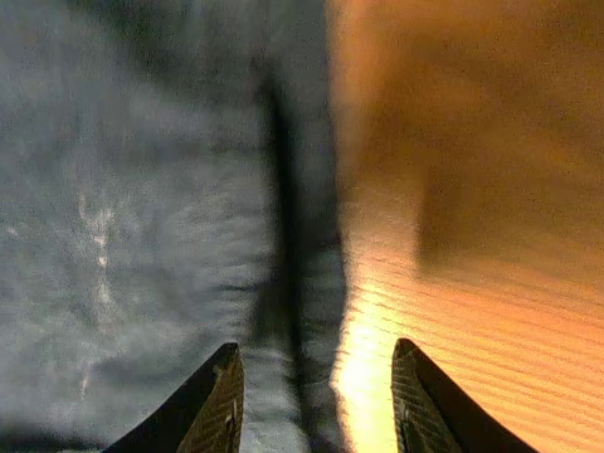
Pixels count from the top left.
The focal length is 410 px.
Query: What forward advance puts the fingertips level with the black cloth near <130, 238> in centimeters? Use a full sentence.
Result: Along the gripper's pointing direction, the black cloth near <130, 238> lies ahead of the fingertips by 4.1 cm.
Query: Please tell me if, in the camera image, the end effector must shift up or down to be aimed at the black cloth near <130, 238>. Use a full sentence.
Result: In the camera picture, the jaws need to travel toward the black cloth near <130, 238> by going up.
Query: You're trying to reach the black cloth near <130, 238>. Move left or right? Use a full sentence.
Result: To reach the black cloth near <130, 238>, the hand has to go left.
